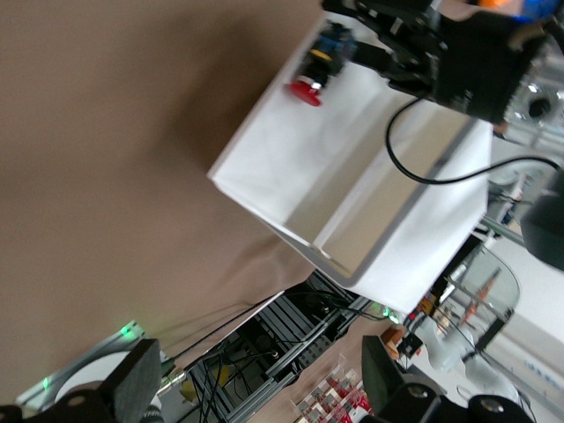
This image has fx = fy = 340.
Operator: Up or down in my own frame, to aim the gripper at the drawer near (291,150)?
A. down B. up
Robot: B.
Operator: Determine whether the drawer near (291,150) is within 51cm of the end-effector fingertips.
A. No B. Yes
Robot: B.
